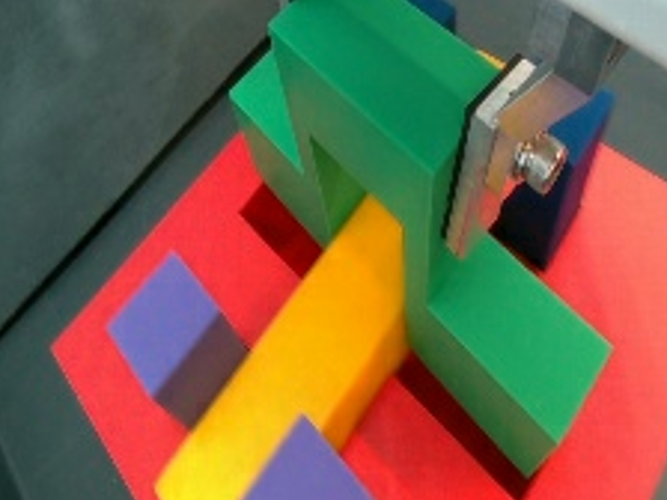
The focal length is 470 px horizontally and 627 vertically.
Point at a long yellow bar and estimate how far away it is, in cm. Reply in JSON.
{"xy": [334, 343], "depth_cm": 17.5}
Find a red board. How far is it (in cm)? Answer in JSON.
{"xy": [647, 266], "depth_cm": 19.8}
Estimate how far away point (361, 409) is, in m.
0.187
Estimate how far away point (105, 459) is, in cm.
25.7
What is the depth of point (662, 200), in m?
0.209
